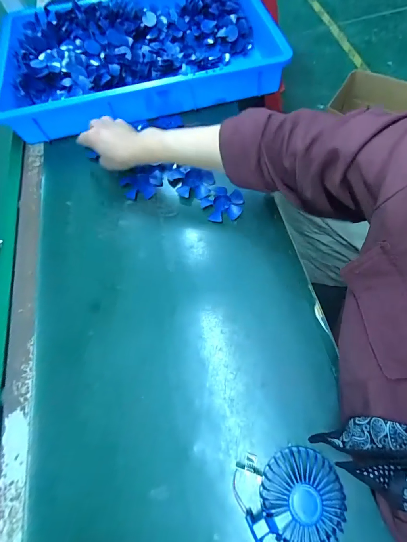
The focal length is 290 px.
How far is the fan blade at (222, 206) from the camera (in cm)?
50.4
